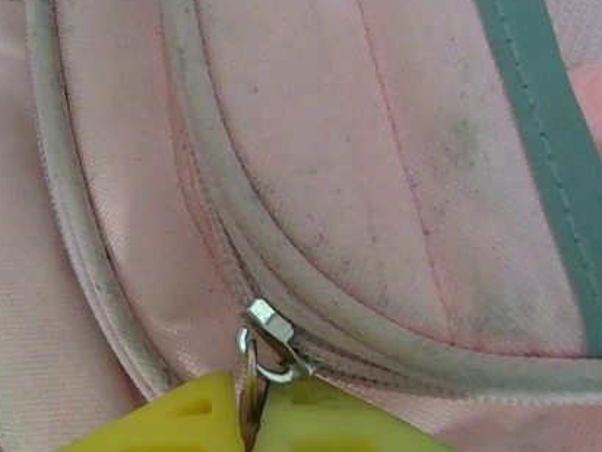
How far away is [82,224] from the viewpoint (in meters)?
0.10

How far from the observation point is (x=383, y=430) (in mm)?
73

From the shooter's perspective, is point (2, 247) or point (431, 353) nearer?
point (431, 353)

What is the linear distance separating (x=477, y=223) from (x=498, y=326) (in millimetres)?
17

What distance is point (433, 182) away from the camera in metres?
0.10

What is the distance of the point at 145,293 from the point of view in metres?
0.10

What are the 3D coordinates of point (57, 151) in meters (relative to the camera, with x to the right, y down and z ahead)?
(-0.047, -0.014, 0.106)

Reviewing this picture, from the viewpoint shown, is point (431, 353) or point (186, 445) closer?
point (186, 445)

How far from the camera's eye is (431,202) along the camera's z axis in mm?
100

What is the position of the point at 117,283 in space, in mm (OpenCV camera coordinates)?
(-34, 10, 104)

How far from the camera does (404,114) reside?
0.337ft

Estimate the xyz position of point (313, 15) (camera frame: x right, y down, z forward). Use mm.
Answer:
(2, -39, 104)

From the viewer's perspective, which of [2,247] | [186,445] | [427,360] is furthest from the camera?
[2,247]

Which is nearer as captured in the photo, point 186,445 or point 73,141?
point 186,445

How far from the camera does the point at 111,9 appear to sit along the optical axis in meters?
0.11

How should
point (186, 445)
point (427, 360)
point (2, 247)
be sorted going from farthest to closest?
point (2, 247) → point (427, 360) → point (186, 445)

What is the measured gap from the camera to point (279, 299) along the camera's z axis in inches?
3.75

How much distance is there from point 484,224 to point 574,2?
0.163ft

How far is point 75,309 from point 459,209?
0.249ft

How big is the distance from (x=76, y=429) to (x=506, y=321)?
0.08 metres

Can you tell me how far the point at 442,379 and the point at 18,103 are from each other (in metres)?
0.10

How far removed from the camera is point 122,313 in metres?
0.10
